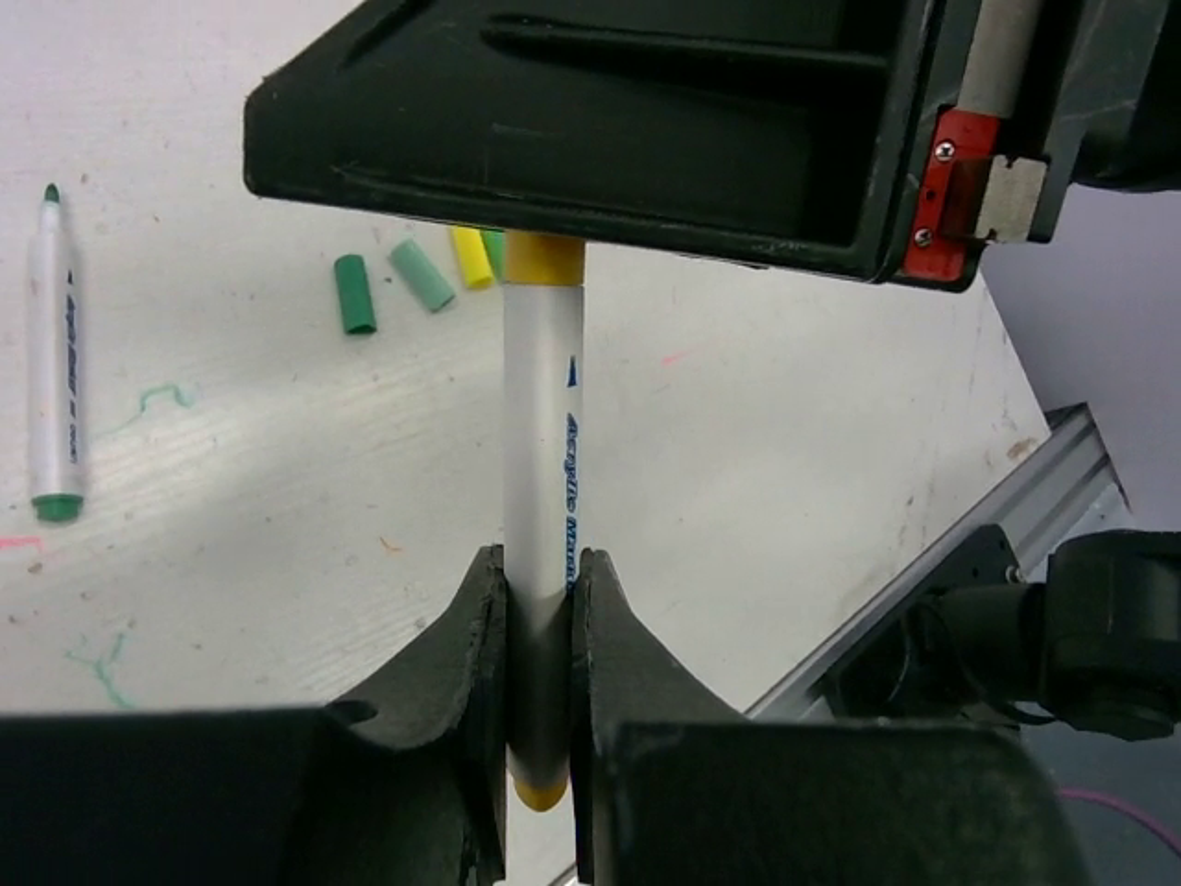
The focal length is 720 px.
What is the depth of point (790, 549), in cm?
39.0
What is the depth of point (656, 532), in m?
0.345
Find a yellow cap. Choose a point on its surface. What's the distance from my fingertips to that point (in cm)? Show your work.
Where the fingertips would meet: pixel (562, 567), depth ≈ 14.8 cm
Yellow cap: pixel (545, 259), depth ≈ 10.3 cm
Ahead = object depth - fingertip depth = 10.3 - 14.8 = -4.5 cm
Right of the fingertips ≈ 0.0 cm
Down from the fingertips ≈ -5.2 cm
Total distance = √(ahead² + right² + down²) = √((-4.5)² + 0.0² + (-5.2)²) = 6.9 cm
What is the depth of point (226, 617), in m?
0.242
